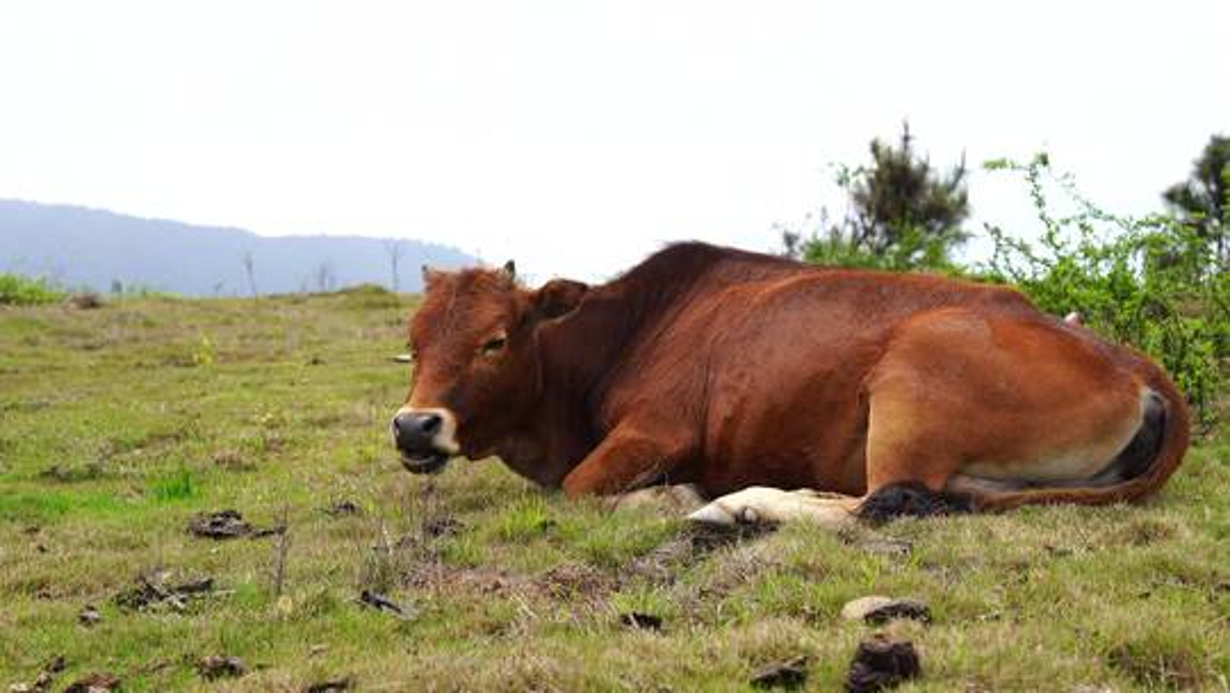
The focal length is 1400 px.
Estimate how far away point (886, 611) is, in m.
5.219
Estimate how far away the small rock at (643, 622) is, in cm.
531.2
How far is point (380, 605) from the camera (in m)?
5.934
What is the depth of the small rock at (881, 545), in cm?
633.2
